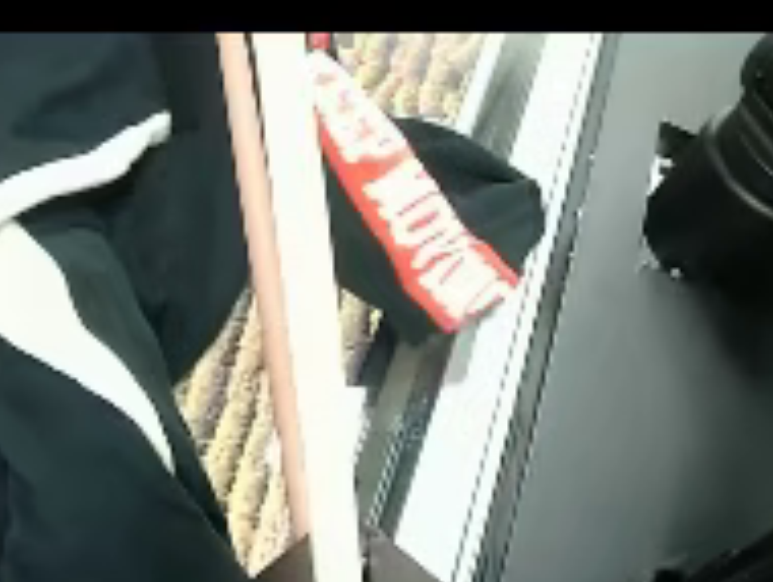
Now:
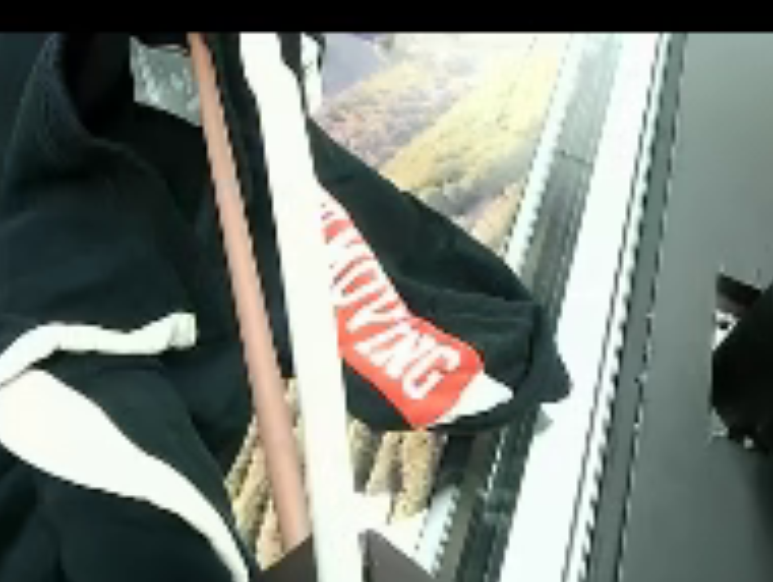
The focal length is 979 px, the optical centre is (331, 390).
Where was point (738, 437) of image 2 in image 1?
[667, 268]
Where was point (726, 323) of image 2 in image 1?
[664, 168]
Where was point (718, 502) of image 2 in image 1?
[642, 325]
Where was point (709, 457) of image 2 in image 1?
[637, 285]
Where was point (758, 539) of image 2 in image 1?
[677, 357]
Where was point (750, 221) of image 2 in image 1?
[697, 73]
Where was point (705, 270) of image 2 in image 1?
[649, 118]
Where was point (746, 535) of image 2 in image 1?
[666, 353]
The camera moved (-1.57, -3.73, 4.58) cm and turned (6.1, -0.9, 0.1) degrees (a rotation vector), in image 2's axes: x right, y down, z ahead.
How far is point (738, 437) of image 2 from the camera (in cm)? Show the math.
In image 1: (667, 268)
Lens distortion: small
Without the rotation = (667, 268) rotated by (-6.1, 0.9, -0.1) degrees = (682, 372)
Disparity in y = 372 - 437 = -65 px
Pixels from centre = 372 - 390 = -18 px
Depth = (focal length * move down - pixels from centre * move ahead) / disparity = (979 * (-3.73) - (-18) * 4.58) / (-65) = (-3651.67 - (-82.44)) / (-65) = -3569.23 / (-65) = 54.9 cm
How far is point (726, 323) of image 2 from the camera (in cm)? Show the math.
In image 1: (664, 168)
Lens distortion: small
Without the rotation = (664, 168) rotated by (-6.1, 0.9, -0.1) degrees = (675, 274)
Disparity in x = 675 - 726 = -51 px
Pixels from centre = 675 - 331 = 344 px
Depth = (focal length * move right - pixels from centre * move ahead) / disparity = (979 * (-1.57) - 344 * 4.58) / (-51) = (-1537.03 - 1575.52) / (-51) = -3112.55 / (-51) = 61.0 cm
